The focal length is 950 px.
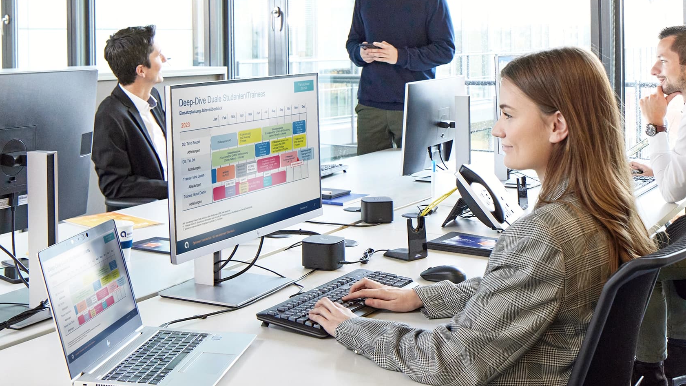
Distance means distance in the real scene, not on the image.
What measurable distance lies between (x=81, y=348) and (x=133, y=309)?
25 centimetres

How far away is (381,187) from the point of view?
352 centimetres

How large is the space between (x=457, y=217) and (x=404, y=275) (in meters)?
0.66

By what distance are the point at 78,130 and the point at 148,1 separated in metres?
4.65

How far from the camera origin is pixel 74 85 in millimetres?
2089

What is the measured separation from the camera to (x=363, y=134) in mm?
4641

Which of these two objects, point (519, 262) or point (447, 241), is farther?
point (447, 241)

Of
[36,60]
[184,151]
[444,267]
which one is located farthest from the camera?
[36,60]

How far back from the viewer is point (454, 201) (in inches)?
125

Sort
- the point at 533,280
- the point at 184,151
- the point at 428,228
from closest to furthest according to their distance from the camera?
the point at 533,280
the point at 184,151
the point at 428,228

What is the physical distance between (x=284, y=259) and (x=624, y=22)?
303 centimetres

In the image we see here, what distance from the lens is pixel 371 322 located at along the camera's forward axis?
173 cm

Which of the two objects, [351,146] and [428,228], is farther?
[351,146]

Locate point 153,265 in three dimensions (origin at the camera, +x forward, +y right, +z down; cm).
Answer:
(237, -48, 18)

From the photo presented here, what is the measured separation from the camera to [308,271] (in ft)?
7.60

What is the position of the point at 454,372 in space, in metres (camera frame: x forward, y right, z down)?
(1.55, 0.18, 0.28)

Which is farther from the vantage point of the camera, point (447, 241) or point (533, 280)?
point (447, 241)

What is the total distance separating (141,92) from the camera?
329 centimetres

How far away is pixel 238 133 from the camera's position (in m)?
2.05

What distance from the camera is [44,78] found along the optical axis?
79.0 inches

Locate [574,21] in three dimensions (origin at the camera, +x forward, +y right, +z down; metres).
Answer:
(4.92, 1.18, -0.88)

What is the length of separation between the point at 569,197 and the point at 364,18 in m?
3.09

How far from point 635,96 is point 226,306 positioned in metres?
3.50
